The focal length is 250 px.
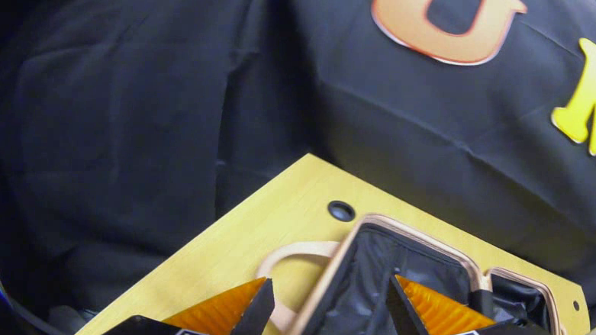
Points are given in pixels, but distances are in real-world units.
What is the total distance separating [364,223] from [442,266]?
0.13m

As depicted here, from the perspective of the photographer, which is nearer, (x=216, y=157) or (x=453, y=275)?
(x=453, y=275)

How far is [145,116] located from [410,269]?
554mm

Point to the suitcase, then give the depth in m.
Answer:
(378, 227), 0.299 m

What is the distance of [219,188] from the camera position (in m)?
0.62

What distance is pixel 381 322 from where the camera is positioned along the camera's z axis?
182 millimetres

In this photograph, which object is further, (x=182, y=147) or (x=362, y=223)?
(x=182, y=147)

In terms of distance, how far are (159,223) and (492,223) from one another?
835mm

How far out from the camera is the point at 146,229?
51.7 cm

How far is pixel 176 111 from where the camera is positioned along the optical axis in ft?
1.49

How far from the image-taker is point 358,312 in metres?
0.19

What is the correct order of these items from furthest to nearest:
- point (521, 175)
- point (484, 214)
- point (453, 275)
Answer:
point (484, 214) > point (521, 175) > point (453, 275)

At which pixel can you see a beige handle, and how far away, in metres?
[298, 250], 0.279 metres

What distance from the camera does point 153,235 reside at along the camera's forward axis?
0.53 meters

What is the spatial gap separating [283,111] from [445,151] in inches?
14.67

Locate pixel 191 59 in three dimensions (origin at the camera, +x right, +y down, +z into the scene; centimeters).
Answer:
(-22.6, -24.8, 41.2)

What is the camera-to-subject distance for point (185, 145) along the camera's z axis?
50.2cm

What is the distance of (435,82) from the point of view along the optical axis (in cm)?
38.6

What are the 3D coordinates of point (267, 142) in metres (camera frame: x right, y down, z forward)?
(-0.077, -0.071, 0.598)
